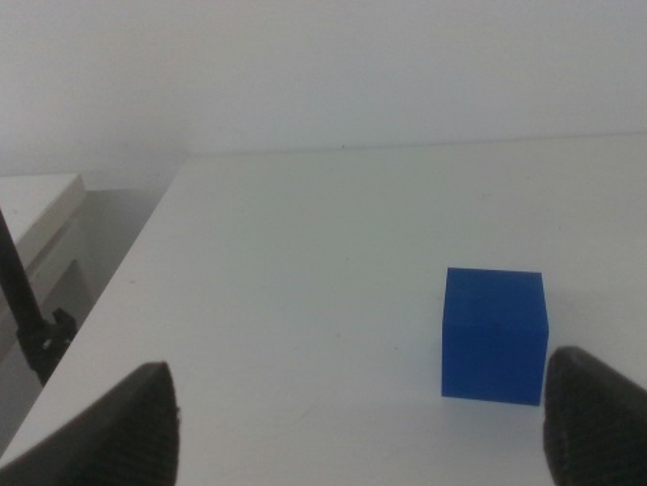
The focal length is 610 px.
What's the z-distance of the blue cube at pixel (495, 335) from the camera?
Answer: ~29.9 cm
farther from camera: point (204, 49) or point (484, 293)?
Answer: Point (204, 49)
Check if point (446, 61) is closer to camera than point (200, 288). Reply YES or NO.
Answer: NO
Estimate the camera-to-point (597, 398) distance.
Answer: ~9.6 cm
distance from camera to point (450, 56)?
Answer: ~57.8 cm
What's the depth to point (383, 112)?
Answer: ~61.2 cm
